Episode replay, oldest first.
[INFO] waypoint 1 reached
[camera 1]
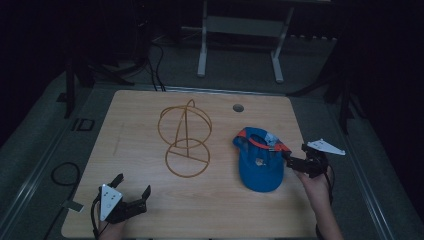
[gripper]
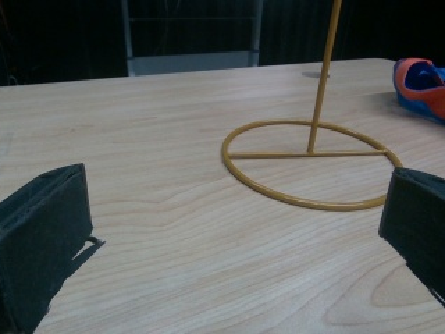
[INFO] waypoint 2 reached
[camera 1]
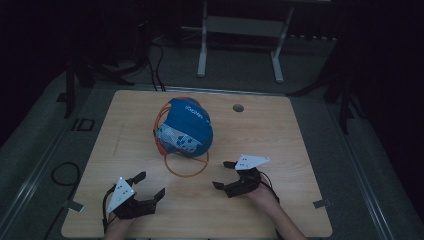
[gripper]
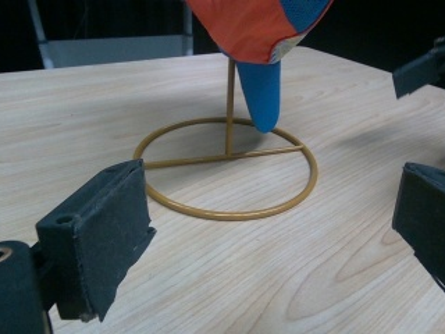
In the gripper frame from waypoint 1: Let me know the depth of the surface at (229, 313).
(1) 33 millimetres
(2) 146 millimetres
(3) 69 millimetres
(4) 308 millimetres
(2) 146 millimetres
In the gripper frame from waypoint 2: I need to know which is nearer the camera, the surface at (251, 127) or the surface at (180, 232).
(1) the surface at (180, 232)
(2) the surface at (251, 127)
(1) the surface at (180, 232)
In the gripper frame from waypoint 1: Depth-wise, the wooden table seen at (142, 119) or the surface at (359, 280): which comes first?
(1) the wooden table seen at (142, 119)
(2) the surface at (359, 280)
(2) the surface at (359, 280)
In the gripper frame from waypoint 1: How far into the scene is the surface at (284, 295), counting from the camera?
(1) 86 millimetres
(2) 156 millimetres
(2) 156 millimetres
